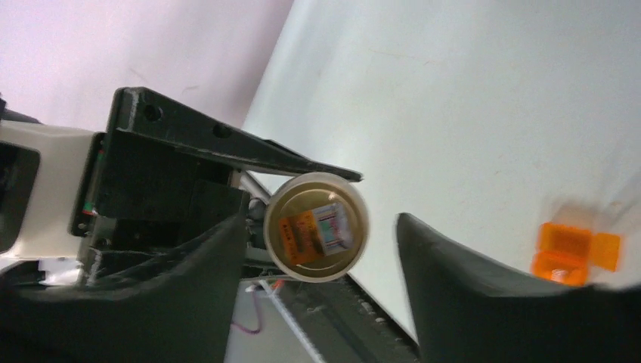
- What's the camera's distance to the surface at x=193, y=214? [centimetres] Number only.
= 18.8
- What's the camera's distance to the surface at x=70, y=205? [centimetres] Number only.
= 14.7
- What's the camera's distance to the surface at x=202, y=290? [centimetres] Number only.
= 9.5
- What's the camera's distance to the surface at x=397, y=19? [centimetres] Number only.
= 47.4
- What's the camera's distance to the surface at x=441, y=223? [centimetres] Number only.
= 38.8
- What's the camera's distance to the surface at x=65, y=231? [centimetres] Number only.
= 14.7
